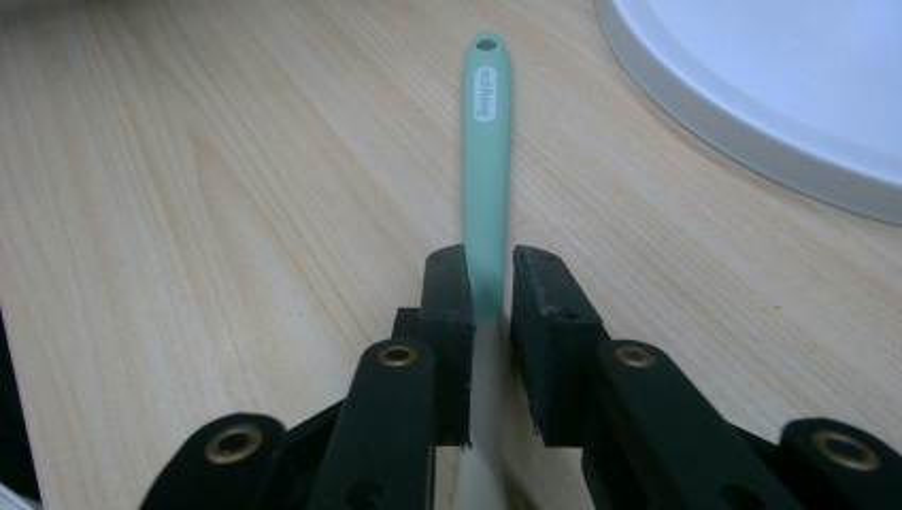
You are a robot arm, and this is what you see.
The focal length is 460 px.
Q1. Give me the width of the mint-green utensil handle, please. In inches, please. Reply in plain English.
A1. Best guess: 0.5 inches.

